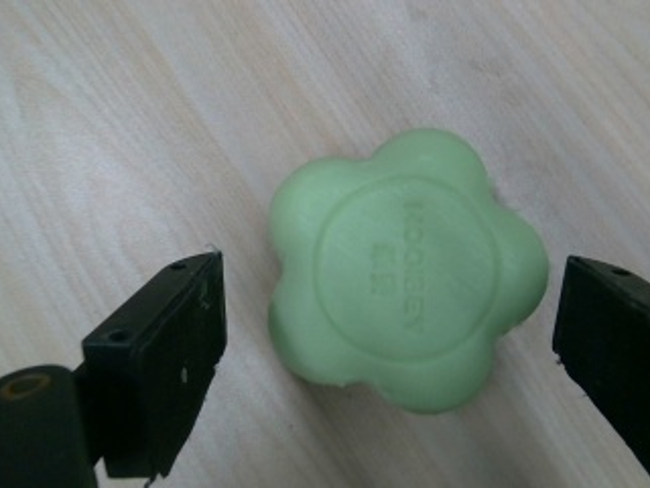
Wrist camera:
The camera sees the green flower-shaped soap at (x=403, y=297) at a depth of 9.2 cm.
The estimated depth of the spot at (x=346, y=301) from the camera is 9.2 cm.
Taking the spot at (x=155, y=434) as the reference, the spot at (x=559, y=129) is farther away by 6.0 cm.
The spot at (x=96, y=358) sits 6.3 cm from the camera.
In camera coordinates, the spot at (x=433, y=395) has a depth of 9.3 cm.
The distance from the camera to the spot at (x=269, y=21) comes out to 13.2 cm.
